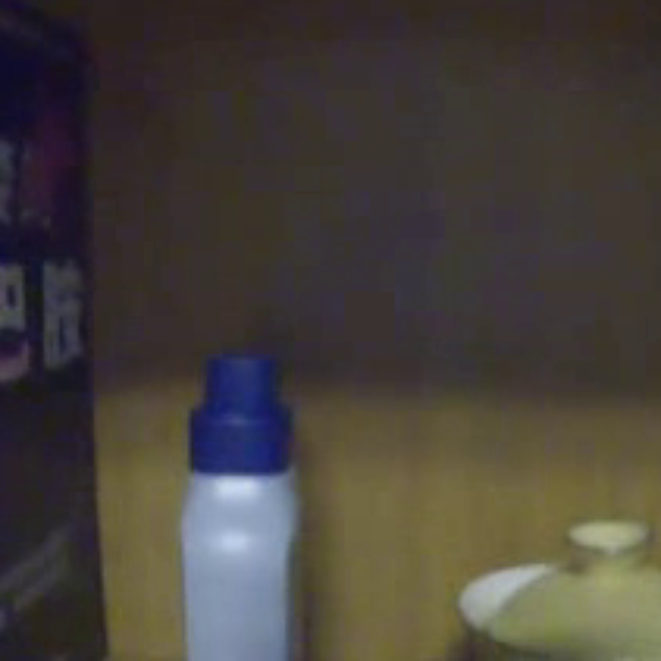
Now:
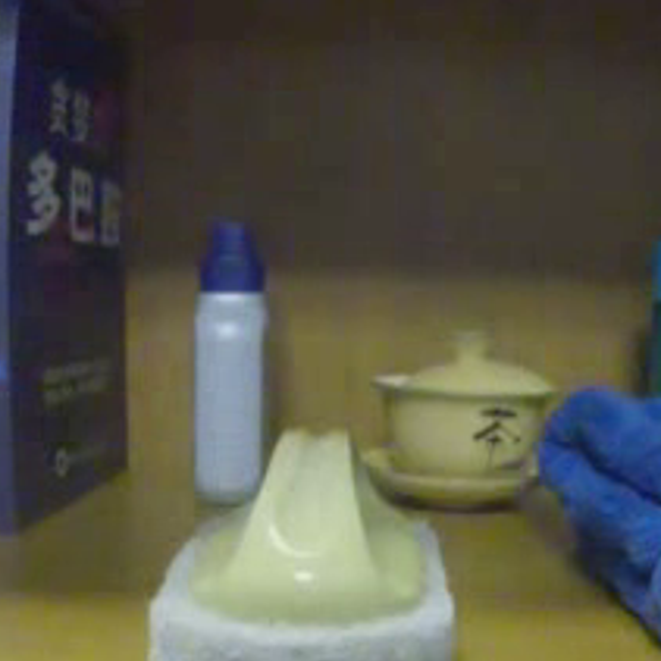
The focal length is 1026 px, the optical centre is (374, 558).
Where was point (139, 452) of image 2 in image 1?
[126, 643]
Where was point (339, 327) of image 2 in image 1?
[409, 478]
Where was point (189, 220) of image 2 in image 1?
[186, 320]
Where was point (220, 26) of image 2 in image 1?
[220, 12]
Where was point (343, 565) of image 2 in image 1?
out of view
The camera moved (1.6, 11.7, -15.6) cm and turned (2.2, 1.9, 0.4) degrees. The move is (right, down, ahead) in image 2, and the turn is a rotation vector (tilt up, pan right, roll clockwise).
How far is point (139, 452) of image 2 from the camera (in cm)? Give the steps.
Same point in image 1: (126, 643)
Lens distortion: too large to triangulate
Estimated depth ≈ 53.7 cm
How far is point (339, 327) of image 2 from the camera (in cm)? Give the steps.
Same point in image 1: (409, 478)
Lens distortion: too large to triangulate
Estimated depth ≈ 52.3 cm
